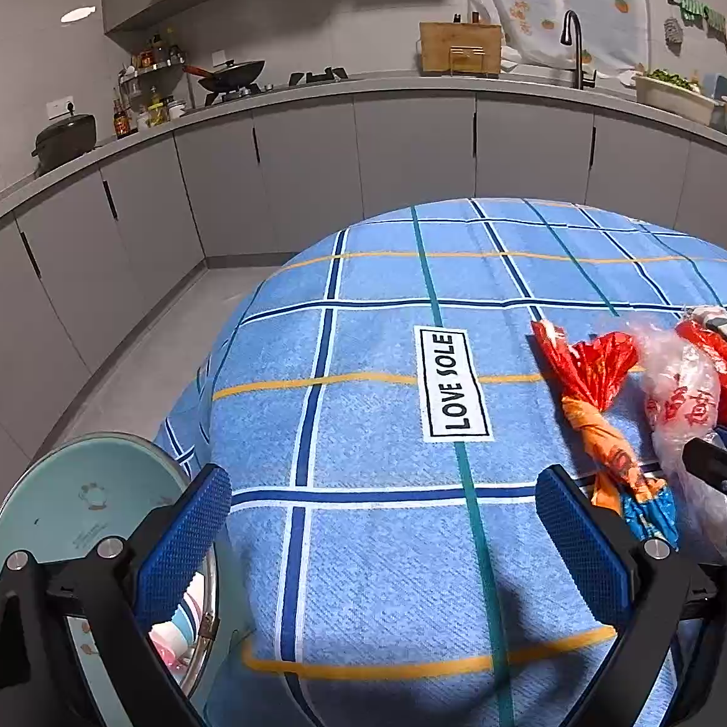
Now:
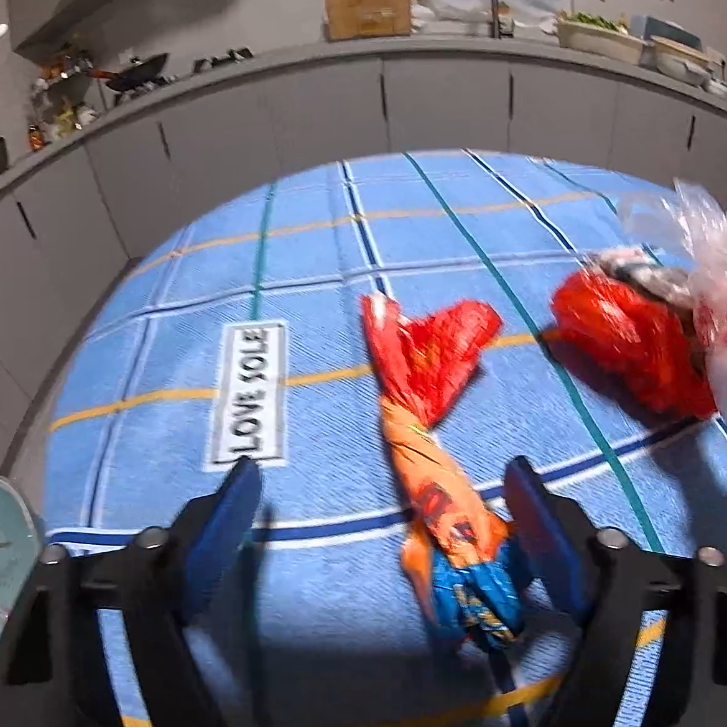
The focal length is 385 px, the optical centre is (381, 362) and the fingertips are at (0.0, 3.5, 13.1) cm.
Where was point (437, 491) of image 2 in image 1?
[623, 454]
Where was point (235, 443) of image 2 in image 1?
[447, 421]
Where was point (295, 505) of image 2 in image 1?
[506, 471]
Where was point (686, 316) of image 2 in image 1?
out of view
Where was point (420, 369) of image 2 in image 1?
[591, 378]
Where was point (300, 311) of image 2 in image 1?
[473, 324]
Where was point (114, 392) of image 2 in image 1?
[304, 369]
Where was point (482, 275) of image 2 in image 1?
[608, 316]
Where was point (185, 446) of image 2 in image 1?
[399, 420]
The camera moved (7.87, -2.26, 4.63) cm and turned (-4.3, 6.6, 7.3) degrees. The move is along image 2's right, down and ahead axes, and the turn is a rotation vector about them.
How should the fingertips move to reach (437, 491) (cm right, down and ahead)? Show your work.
In image 1: (623, 454)
Lens distortion: too large to triangulate
Depth by eye ≈ 11.3 cm
Right of the camera ≈ 1.7 cm
Down from the camera ≈ 4.0 cm
From the fingertips = (right, down, depth) - fingertips = (1.7, 4.0, 11.3) - (0.0, 3.5, 13.1) = (1.7, 0.5, -1.8) cm
Would the fingertips close on that exact spot? yes
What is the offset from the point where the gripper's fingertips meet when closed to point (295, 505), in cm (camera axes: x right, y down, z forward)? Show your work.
In image 1: (506, 471)
Lens distortion: too large to triangulate
Depth by eye ≈ 13.9 cm
Right of the camera ≈ -3.3 cm
Down from the camera ≈ 5.6 cm
From the fingertips = (right, down, depth) - fingertips = (-3.3, 5.6, 13.9) - (0.0, 3.5, 13.1) = (-3.3, 2.1, 0.8) cm
Would the fingertips close on that exact spot? no
